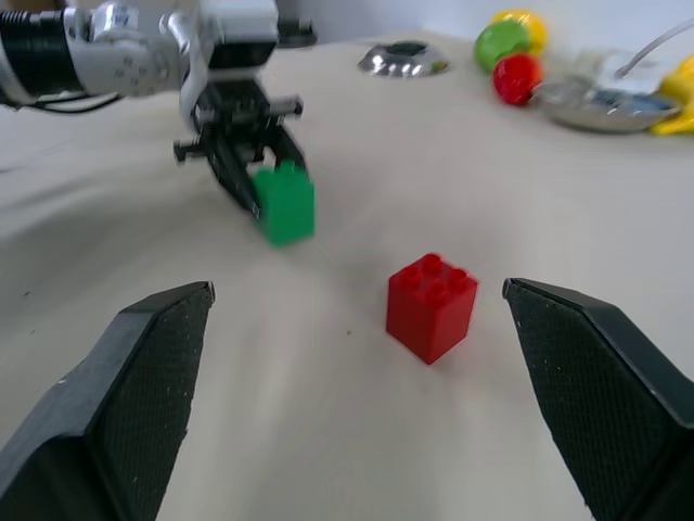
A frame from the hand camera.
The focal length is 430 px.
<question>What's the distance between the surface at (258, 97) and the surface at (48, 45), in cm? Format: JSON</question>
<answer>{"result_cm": 15.2}</answer>
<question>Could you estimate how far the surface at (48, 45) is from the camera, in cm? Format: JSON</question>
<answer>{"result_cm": 29.6}</answer>
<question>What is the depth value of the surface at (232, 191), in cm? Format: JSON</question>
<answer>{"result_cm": 29.2}</answer>
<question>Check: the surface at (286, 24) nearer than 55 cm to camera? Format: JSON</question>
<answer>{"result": true}</answer>
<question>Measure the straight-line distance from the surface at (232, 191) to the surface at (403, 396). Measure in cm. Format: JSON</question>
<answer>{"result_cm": 17.8}</answer>
